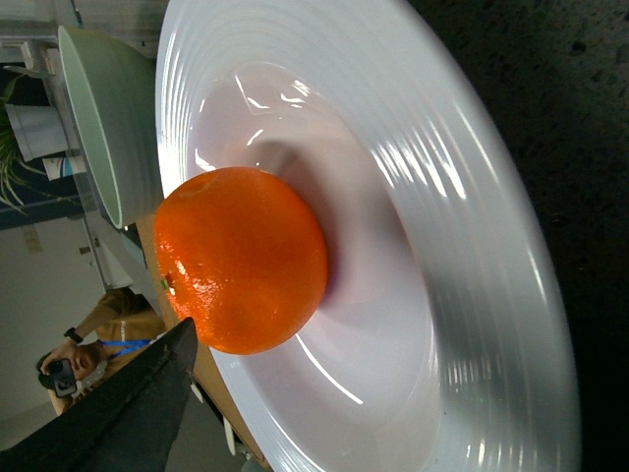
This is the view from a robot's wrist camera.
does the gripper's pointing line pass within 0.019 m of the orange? No.
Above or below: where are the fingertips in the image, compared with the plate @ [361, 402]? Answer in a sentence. In the image, the fingertips are above the plate @ [361, 402].
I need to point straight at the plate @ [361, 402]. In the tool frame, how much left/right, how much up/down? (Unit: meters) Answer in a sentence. It's 0.011 m to the right and 0.064 m down in the gripper's frame.
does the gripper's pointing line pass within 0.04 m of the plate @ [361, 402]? No.
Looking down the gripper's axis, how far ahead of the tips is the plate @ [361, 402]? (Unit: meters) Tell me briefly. Estimated 0.027 m.
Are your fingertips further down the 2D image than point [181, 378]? No.
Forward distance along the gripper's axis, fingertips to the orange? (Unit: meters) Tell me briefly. Close to 0.036 m.
